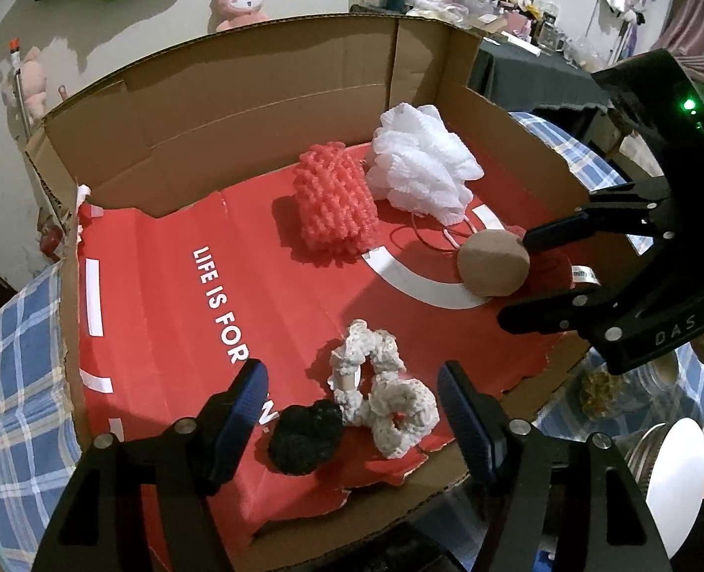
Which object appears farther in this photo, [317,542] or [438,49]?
[438,49]

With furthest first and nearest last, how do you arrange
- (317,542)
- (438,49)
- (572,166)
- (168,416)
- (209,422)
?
(572,166), (438,49), (168,416), (317,542), (209,422)

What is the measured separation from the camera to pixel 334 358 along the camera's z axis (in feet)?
0.49

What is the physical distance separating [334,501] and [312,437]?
0.04 meters

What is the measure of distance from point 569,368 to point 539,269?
8.0cm

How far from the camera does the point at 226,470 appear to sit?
69 millimetres

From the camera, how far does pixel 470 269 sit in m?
0.20

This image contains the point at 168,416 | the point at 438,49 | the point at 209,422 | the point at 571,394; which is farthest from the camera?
the point at 438,49

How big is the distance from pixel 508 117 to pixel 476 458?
0.27 meters

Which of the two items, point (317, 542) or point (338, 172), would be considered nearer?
point (317, 542)

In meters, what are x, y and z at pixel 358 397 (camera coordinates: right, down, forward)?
(0.003, 0.058, 0.152)

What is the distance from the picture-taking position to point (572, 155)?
0.34m

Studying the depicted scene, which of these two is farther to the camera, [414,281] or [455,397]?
[414,281]

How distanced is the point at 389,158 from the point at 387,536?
0.786 feet

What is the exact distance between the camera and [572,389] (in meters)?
0.17

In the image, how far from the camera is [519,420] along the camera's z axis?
7.4cm

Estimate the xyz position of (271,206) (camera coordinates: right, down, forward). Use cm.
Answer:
(-6.4, -6.3, 23.2)

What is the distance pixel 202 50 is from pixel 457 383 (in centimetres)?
23.3

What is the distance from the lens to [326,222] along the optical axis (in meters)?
0.18

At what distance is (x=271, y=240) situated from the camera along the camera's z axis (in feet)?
0.71

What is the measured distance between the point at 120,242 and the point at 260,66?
0.532 ft

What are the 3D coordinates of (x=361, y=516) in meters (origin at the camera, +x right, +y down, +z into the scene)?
(0.005, 0.105, 0.110)

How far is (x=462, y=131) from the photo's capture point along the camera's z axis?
10.66 inches
